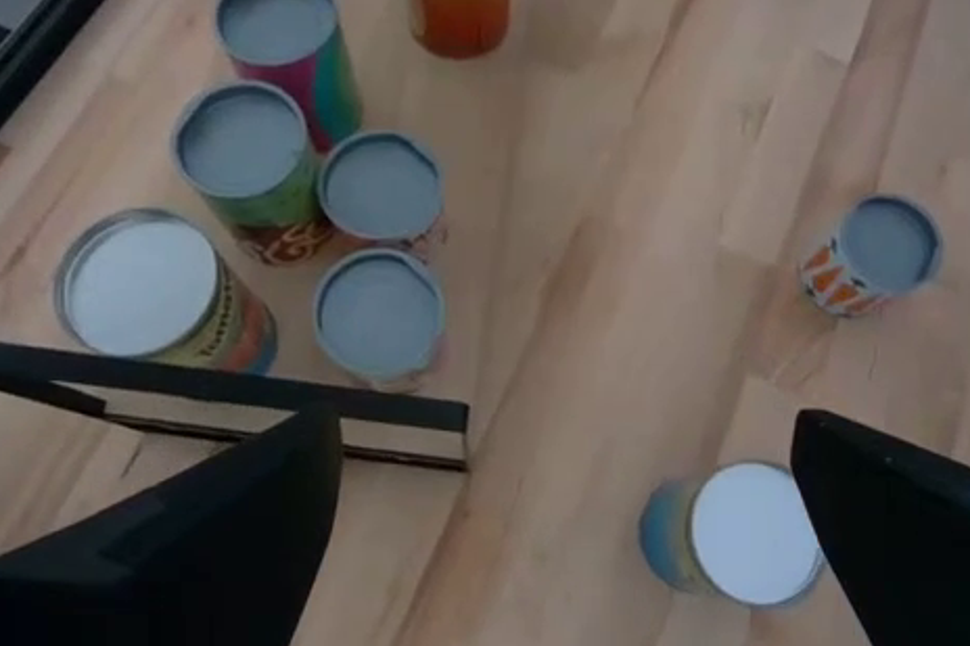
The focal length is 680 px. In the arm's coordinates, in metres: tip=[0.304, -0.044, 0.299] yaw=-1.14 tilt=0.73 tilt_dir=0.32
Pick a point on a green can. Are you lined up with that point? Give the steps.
Green can: at (245, 155)
Where the gripper would land, going straight down: (490, 553)
Gap right in the picture: about -0.125 m
Gap up in the picture: about 0.174 m
Picture right, in the arm's axes = (cos(yaw), sin(yaw)) = (cos(-1.14), sin(-1.14)) = (0.418, -0.909)
Picture up, in the arm's axes = (-sin(yaw), cos(yaw)) = (0.909, 0.418)
Move = gap right * picture right + gap up * picture up = -0.125 * (0.418, -0.909) + 0.174 * (0.909, 0.418) = (0.106, 0.186) m
Target = tip + move = (0.304, -0.044) + (0.106, 0.186) = (0.410, 0.142) m
Length of the move = sqrt(0.106^2 + 0.186^2) = 0.214 m
Lined up (within 0.02 m)? 0.214 >= 0.02, so no
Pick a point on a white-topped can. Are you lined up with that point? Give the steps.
White-topped can: at (728, 540)
Where the gripper would land, going straight down: (490, 553)
Gap right in the picture: about 0.106 m
Gap up in the picture: about 0.001 m
Picture right, in the arm's axes = (cos(yaw), sin(yaw)) = (cos(-1.14), sin(-1.14)) = (0.418, -0.909)
Picture up, in the arm's axes = (-sin(yaw), cos(yaw)) = (0.909, 0.418)
Move = gap right * picture right + gap up * picture up = 0.106 * (0.418, -0.909) + 0.001 * (0.909, 0.418) = (0.045, -0.096) m
Target = tip + move = (0.304, -0.044) + (0.045, -0.096) = (0.349, -0.140) m
Length of the move = sqrt(0.045^2 + (-0.096)^2) = 0.106 m
Lined up (within 0.02 m)? 0.106 >= 0.02, so no
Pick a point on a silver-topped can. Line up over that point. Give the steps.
Silver-topped can: at (379, 185)
Where the gripper would land, going straight down: (490, 553)
Gap right in the picture: about -0.065 m
Gap up in the picture: about 0.177 m
Picture right, in the arm's axes = (cos(yaw), sin(yaw)) = (cos(-1.14), sin(-1.14)) = (0.418, -0.909)
Picture up, in the arm's axes = (-sin(yaw), cos(yaw)) = (0.909, 0.418)
Move = gap right * picture right + gap up * picture up = -0.065 * (0.418, -0.909) + 0.177 * (0.909, 0.418) = (0.134, 0.133) m
Target = tip + move = (0.304, -0.044) + (0.134, 0.133) = (0.438, 0.089) m
Length of the move = sqrt(0.134^2 + 0.133^2) = 0.189 m
Already lined up (within 0.02 m)? 0.189 >= 0.02, so no
